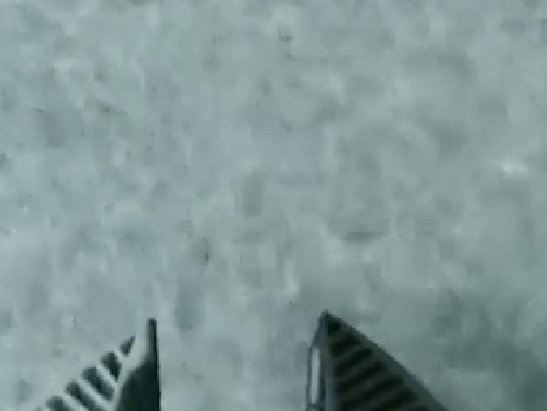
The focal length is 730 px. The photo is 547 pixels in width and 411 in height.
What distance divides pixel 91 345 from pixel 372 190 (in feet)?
0.260

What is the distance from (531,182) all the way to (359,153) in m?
0.039

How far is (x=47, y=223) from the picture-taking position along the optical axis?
19.6cm

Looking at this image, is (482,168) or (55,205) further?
(55,205)

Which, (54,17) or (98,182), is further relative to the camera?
(54,17)

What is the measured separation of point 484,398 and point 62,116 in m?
0.134

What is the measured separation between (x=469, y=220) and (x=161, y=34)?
9.9 centimetres

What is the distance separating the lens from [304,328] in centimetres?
16.9

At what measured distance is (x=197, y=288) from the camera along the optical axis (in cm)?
17.9

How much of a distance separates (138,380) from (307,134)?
9.3 cm

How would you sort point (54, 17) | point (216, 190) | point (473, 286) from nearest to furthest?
1. point (473, 286)
2. point (216, 190)
3. point (54, 17)

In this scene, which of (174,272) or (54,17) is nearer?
(174,272)

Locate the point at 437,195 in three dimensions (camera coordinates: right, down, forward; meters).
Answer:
(0.038, -0.002, 0.173)

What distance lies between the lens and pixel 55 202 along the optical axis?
19.8cm

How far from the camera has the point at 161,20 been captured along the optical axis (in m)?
0.209

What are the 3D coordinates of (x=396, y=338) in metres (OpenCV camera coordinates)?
(0.027, 0.030, 0.163)

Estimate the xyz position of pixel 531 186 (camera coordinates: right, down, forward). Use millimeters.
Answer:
(57, -4, 168)

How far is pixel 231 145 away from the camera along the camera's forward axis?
0.191 m

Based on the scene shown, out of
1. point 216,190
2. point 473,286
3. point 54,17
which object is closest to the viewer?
point 473,286

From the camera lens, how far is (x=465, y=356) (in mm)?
159

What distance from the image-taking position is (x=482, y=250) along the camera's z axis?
0.166 m

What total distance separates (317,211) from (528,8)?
70 mm

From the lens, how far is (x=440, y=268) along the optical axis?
0.167m
